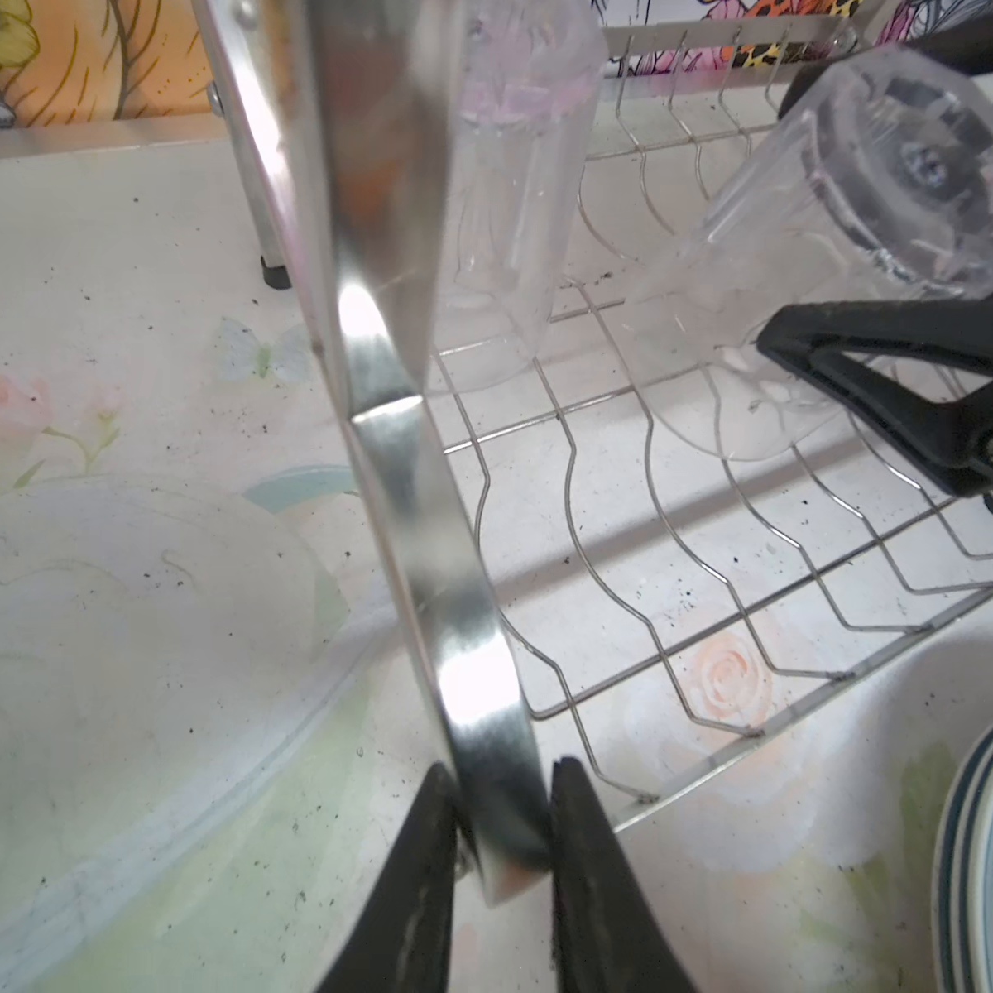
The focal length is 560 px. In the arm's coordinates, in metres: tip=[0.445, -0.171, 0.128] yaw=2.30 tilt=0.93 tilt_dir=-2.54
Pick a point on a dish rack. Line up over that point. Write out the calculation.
Dish rack: at (707, 591)
Spot straight below the gripper: (503, 800)
Error right in the picture ≈ 0.109 m
Error up in the picture ≈ 0.069 m
Picture right, in the arm's axes = (cos(yaw), sin(yaw)) = (cos(2.30), sin(2.30)) = (-0.666, 0.746)
Picture up, in the arm's axes = (-sin(yaw), cos(yaw)) = (-0.746, -0.666)
Move = error right · picture right + error up · picture up = 0.109 · (-0.666, 0.746) + 0.069 · (-0.746, -0.666) = (-0.124, 0.035) m
Goal = tip + move = (0.445, -0.171) + (-0.124, 0.035) = (0.321, -0.136) m
Length of the move = √((-0.124)² + 0.035²) = 0.129 m
Already lined up (within 0.02 m)? 0.129 ≥ 0.02, so no
